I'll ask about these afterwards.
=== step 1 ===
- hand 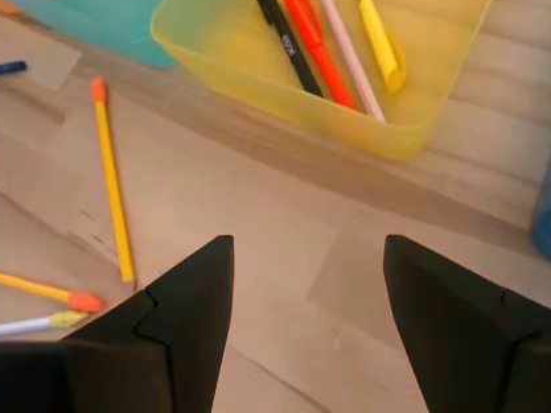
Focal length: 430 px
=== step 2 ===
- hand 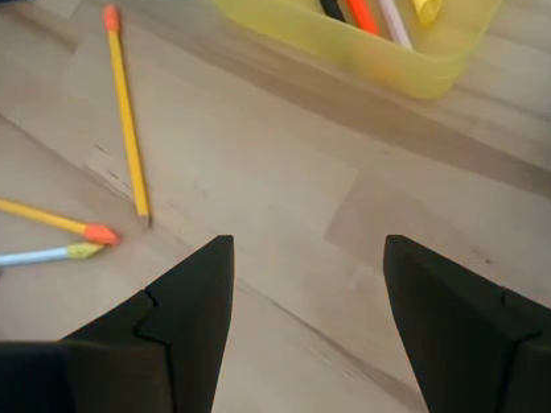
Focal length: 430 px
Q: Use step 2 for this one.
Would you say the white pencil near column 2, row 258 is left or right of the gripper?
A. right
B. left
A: B. left
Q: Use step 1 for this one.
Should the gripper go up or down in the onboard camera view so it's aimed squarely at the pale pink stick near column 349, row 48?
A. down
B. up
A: B. up
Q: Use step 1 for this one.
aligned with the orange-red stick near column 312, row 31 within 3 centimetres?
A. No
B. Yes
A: A. No
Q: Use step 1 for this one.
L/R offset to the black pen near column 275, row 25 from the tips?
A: left by 1.1 centimetres
